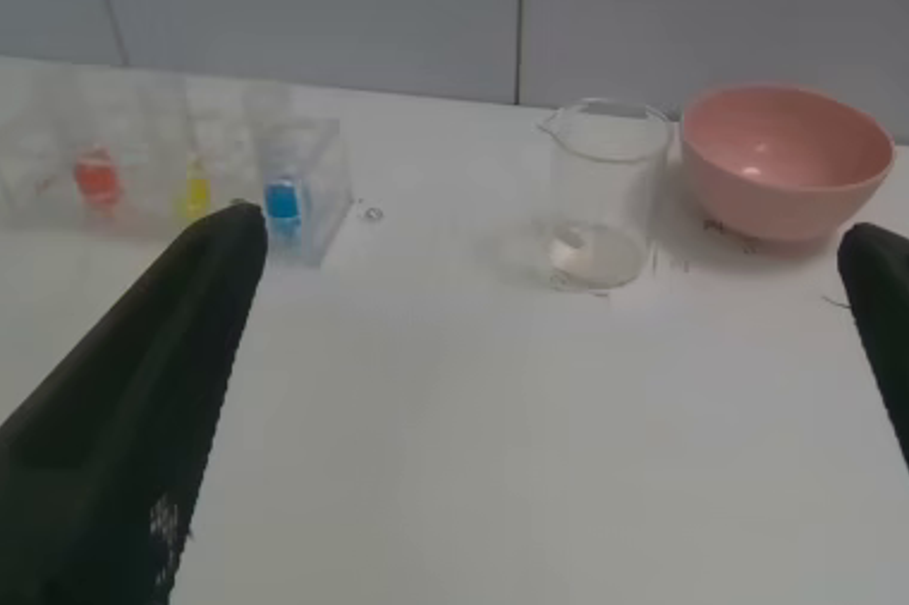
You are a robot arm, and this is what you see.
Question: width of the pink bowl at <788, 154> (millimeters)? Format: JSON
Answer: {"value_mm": 144}

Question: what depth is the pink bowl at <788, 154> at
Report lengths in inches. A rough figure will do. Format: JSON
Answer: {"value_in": 24}

